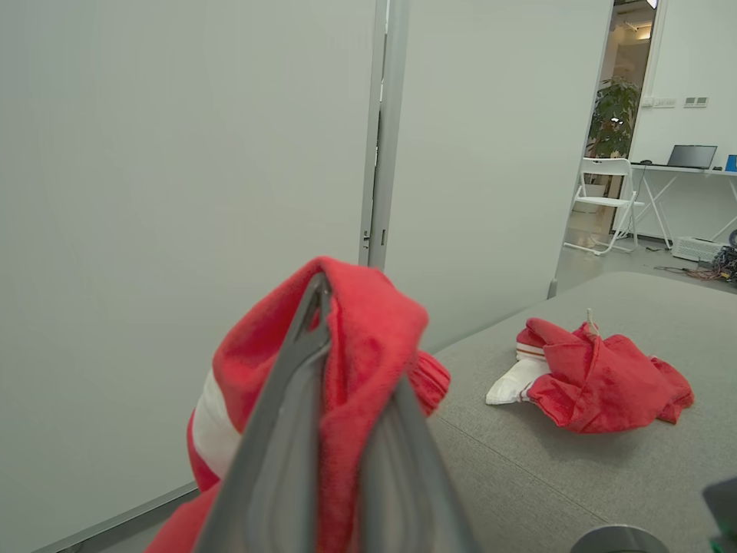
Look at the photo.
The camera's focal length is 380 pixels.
Which is further into the scene, the surface at x=685, y=113 or the surface at x=260, y=45? Answer in a sentence.
Measured from the camera, the farther of the surface at x=685, y=113 and the surface at x=260, y=45 is the surface at x=685, y=113.

Please give distance of the surface at x=526, y=291 from the surface at x=521, y=180. Answer in a sentence.
The actual distance between the surface at x=526, y=291 and the surface at x=521, y=180 is close to 17.0 in.

For this photo, is the surface at x=346, y=448 or the surface at x=537, y=94 closer to the camera? Answer in a sentence.
Of the surface at x=346, y=448 and the surface at x=537, y=94, the shallower in depth is the surface at x=346, y=448.

Work out which of the surface at x=526, y=291 and the surface at x=79, y=38 is closer to the camera. Answer in a sentence.
Of the surface at x=79, y=38 and the surface at x=526, y=291, the one nearer the lens is the surface at x=79, y=38.

what is distance of the surface at x=521, y=180 to the camera
Answer in a sentence.
From the viewpoint of this photo, the surface at x=521, y=180 is 45.1 in away.

